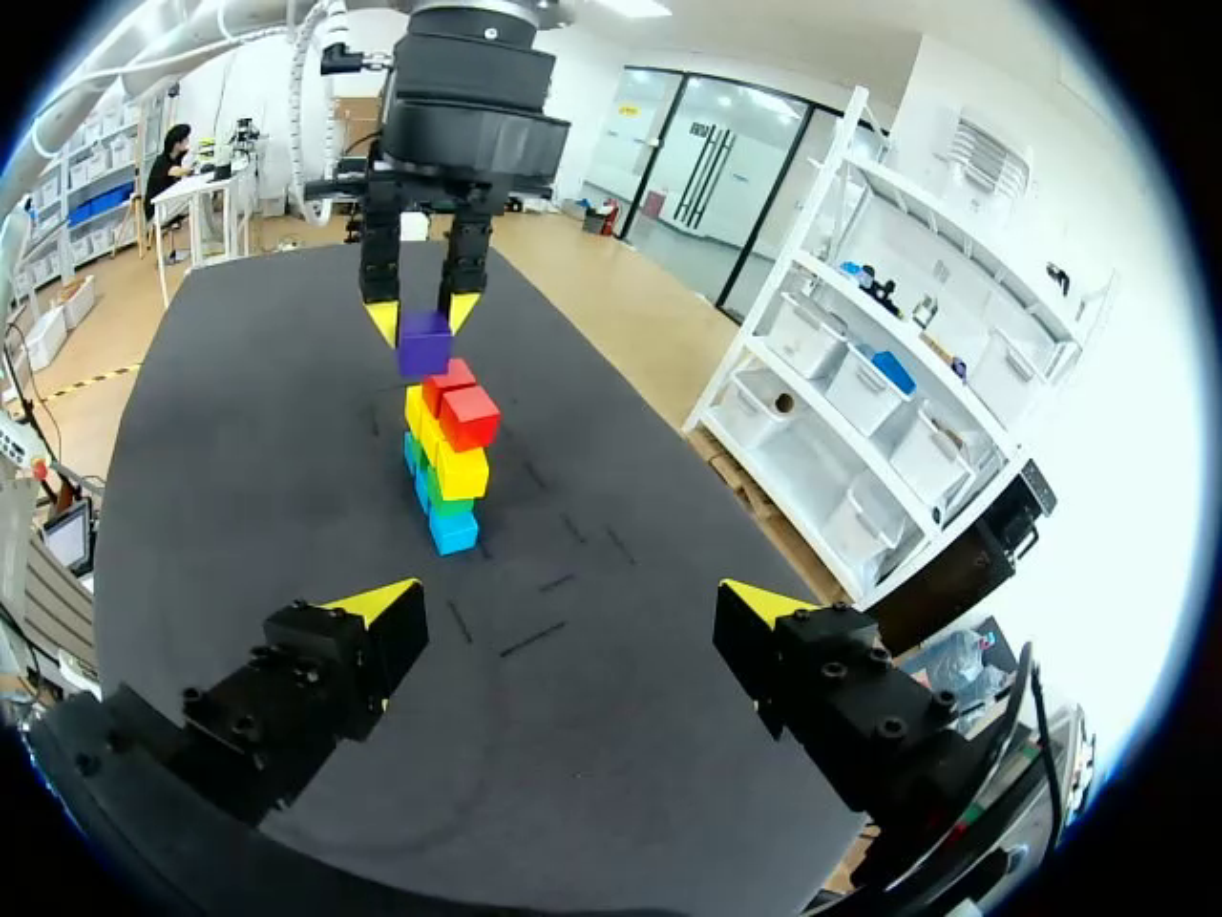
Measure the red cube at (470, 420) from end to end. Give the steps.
True span ≈ 4.1 cm
Edges: (464, 388), (476, 448)
Span in the image = √((476 - 464)² + (448 - 388)²) = 61 px
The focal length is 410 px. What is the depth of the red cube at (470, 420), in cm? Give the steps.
Depth = focal length · true span / span in the image = 410 · 4.1 / 61 = 27.6 cm
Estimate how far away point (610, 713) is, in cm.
24.8
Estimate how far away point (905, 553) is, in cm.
124.7
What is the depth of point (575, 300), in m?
2.475
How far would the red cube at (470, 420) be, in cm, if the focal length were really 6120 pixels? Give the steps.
Depth = focal length · true span / span in the image = 6120 · 4.1 / 61 = 411.3 cm
